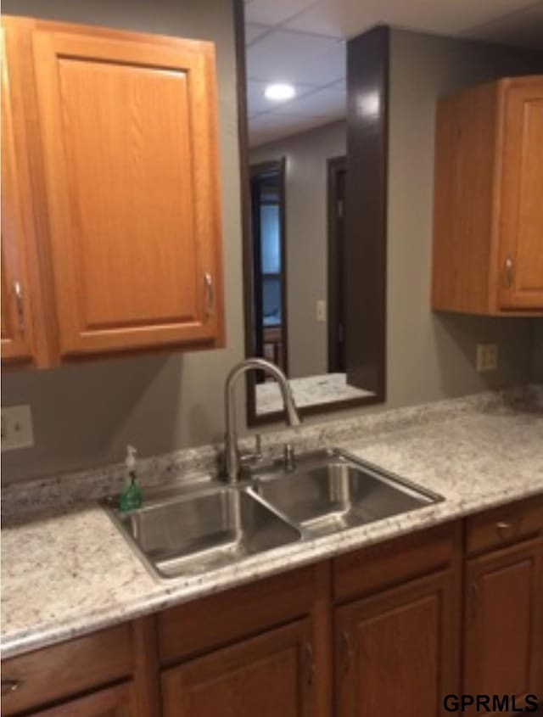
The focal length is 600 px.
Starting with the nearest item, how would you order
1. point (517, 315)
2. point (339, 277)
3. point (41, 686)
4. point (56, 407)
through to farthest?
point (41, 686) → point (56, 407) → point (517, 315) → point (339, 277)

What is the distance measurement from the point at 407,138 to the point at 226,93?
2.49 feet

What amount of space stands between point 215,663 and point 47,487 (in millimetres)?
684

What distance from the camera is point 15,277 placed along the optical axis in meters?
1.28

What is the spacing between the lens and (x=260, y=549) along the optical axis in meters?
1.71

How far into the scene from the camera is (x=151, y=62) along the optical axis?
4.50ft

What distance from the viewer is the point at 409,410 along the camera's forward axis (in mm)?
2379

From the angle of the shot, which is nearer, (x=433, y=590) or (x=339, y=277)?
(x=433, y=590)

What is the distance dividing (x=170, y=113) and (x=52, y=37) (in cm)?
28

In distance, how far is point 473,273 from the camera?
2188 mm

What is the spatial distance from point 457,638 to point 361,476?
0.55 m

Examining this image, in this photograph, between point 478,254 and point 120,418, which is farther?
point 478,254

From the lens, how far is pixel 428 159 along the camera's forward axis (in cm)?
229

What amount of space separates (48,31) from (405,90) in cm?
137

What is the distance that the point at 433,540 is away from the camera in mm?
1696

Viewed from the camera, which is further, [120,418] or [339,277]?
[339,277]

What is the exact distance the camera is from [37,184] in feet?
4.21

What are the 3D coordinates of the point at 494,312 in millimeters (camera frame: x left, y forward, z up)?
(-792, 2139, 163)

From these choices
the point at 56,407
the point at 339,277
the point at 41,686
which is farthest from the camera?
the point at 339,277

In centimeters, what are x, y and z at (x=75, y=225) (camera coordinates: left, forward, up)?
(44, 134, 30)

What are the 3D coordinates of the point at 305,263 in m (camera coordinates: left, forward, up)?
(-0.23, 4.08, 0.64)

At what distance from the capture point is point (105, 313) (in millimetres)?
1396

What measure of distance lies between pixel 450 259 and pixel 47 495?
1.62m
